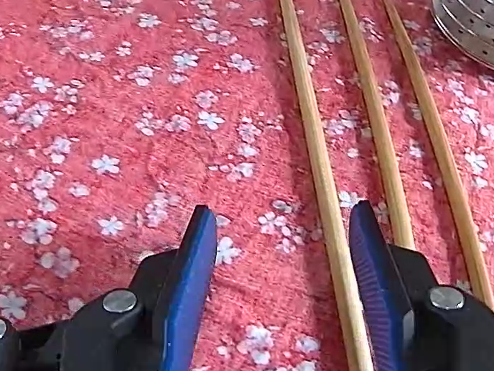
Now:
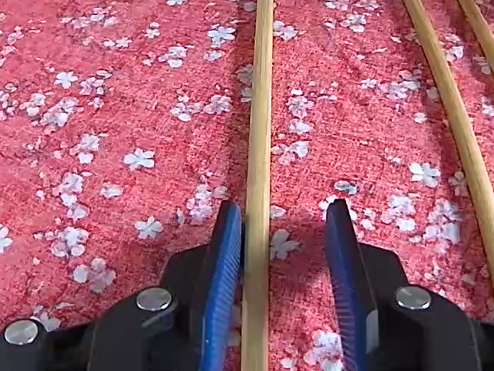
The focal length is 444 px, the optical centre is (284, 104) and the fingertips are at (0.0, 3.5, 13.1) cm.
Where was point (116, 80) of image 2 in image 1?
[89, 91]
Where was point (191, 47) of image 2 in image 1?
[157, 69]
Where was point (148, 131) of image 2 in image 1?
[115, 140]
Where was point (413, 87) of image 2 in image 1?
[350, 125]
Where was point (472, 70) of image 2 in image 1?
[404, 115]
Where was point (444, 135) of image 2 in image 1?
[373, 170]
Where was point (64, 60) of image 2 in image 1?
[41, 66]
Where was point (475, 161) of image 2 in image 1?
[398, 195]
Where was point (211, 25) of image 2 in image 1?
[177, 50]
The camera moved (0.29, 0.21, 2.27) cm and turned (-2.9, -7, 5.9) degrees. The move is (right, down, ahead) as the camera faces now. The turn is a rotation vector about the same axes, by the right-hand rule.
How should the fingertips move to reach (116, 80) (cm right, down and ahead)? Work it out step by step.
In image 1: (89, 91)
Lens distortion: too large to triangulate
Estimated depth ~ 16.5 cm
Right of the camera ~ -6.6 cm
Down from the camera ~ -0.9 cm
Offset = (right, down, depth) - fingertips = (-6.6, -0.9, 16.5) - (0.0, 3.5, 13.1) = (-6.6, -4.4, 3.4) cm
Between the fingers? no
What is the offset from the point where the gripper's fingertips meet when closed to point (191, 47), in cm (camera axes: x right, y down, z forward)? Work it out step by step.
In image 1: (157, 69)
Lens distortion: too large to triangulate
Estimated depth ~ 17.6 cm
Right of the camera = (x - centre x) * depth / focal length = (191 - 284) * 17.6 / 444 = -3.7 cm
Down from the camera = (y - centre y) * depth / focal length = (47 - 104) * 17.6 / 444 = -2.3 cm
Offset = (right, down, depth) - fingertips = (-3.7, -2.3, 17.6) - (0.0, 3.5, 13.1) = (-3.7, -5.8, 4.5) cm
Between the fingers? no
